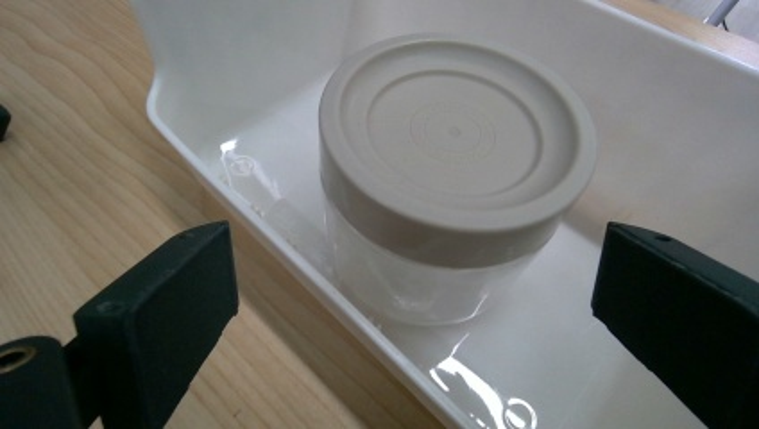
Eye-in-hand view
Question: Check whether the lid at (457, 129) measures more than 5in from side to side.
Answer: no

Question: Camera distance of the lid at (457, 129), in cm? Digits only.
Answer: 11.7

